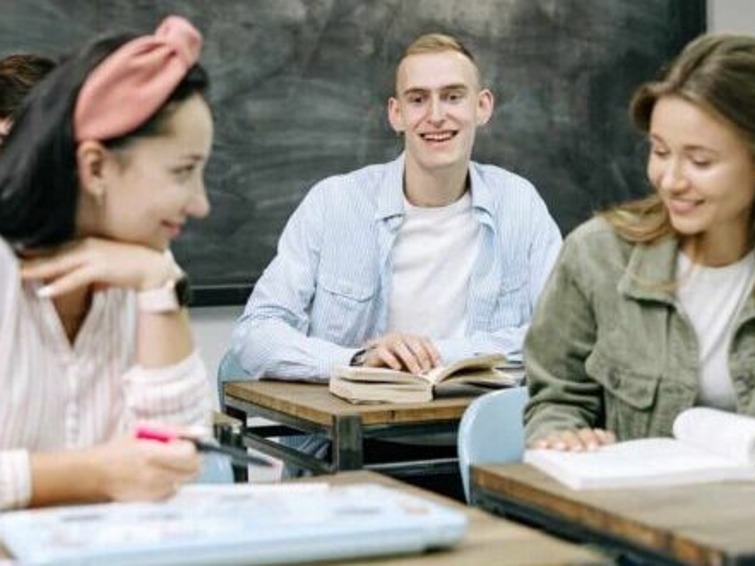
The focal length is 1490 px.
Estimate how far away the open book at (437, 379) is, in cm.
302.3
